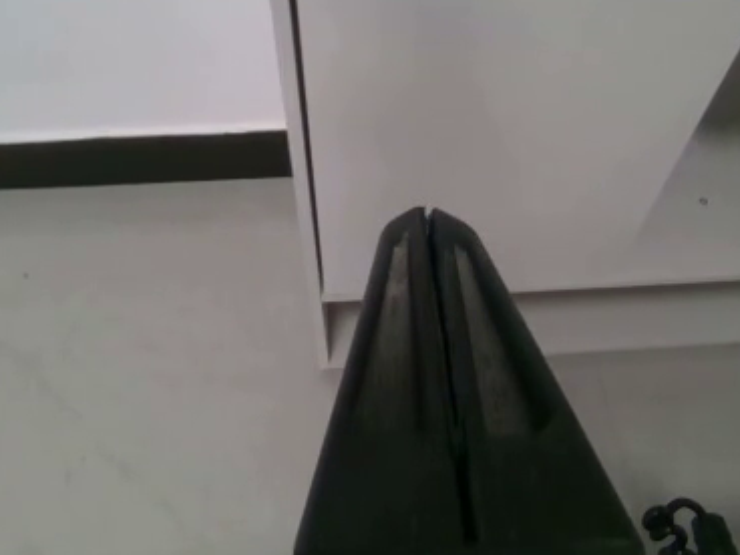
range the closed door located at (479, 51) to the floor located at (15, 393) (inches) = 22.8
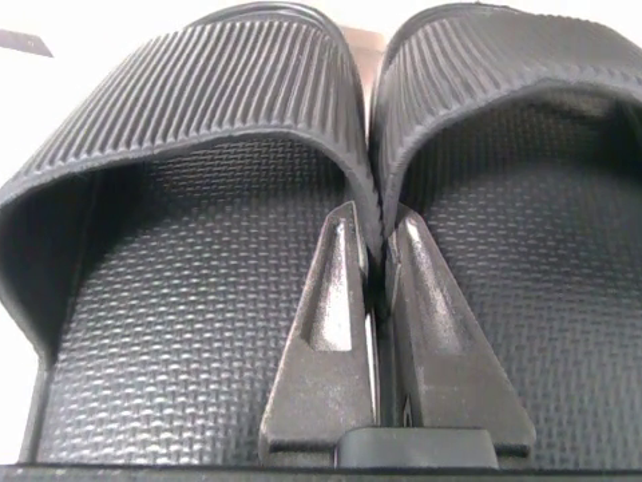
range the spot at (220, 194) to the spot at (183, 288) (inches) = 1.6
